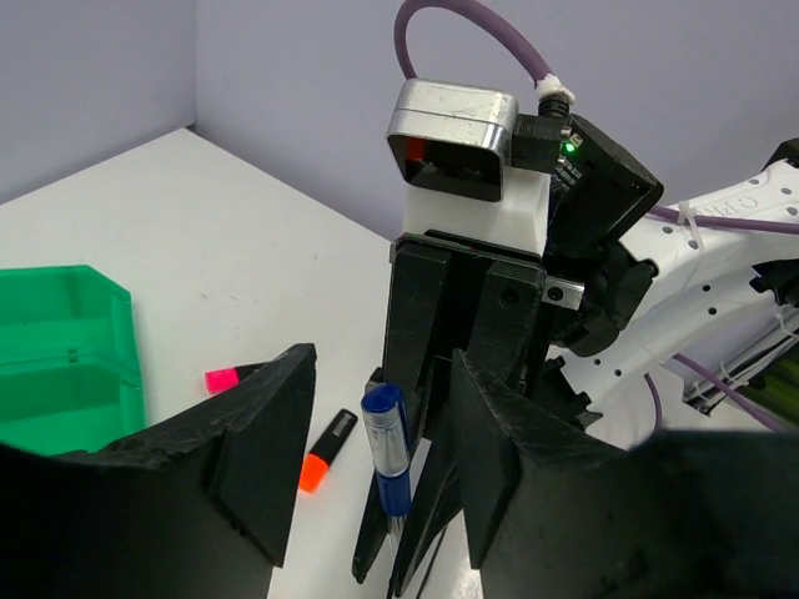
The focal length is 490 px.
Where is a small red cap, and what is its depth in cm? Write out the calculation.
Pixel: (315, 468)
Opposite edges: (303, 490), (319, 459)
Span in the image = √((319 − 303)² + (490 − 459)²) = 35 px
Actual span ≈ 3.4 cm
Distance = focal length × actual span / span in the image = 490 × 3.4 / 35 = 47.6 cm
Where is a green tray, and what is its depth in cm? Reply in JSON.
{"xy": [70, 371], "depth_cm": 44.8}
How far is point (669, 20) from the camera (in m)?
0.537
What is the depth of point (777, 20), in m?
0.503
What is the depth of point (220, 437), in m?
0.078
